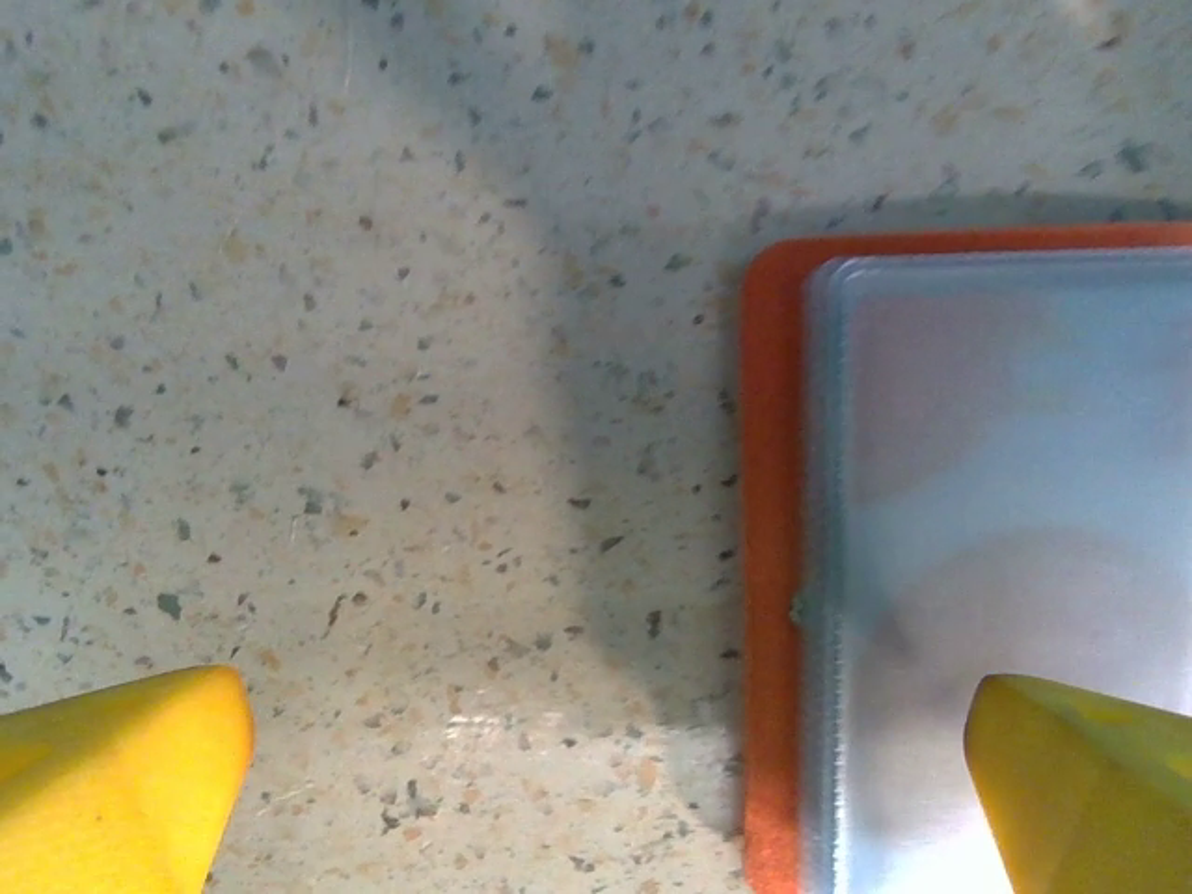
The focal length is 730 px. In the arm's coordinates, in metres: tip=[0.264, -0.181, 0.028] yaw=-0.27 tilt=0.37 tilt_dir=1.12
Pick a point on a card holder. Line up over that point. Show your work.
Card holder: at (768, 559)
Where the gripper would land: (598, 657)
Gap right in the picture ≈ 0.025 m
Gap up in the picture ≈ 0.016 m
Picture right, in the arm's axes = (cos(yaw), sin(yaw)) = (cos(-0.27), sin(-0.27)) = (0.964, -0.267)
Picture up, in the arm's axes = (-sin(yaw), cos(yaw)) = (0.267, 0.964)
Move = gap right * picture right + gap up * picture up = 0.025 * (0.964, -0.267) + 0.016 * (0.267, 0.964) = (0.028, 0.009) m
New position = tip + move = (0.264, -0.181) + (0.028, 0.009) = (0.292, -0.172) m
Length of the move = sqrt(0.028^2 + 0.009^2) = 0.029 m
Lined up before the move (within 0.02 m)? 0.029 >= 0.02, so no
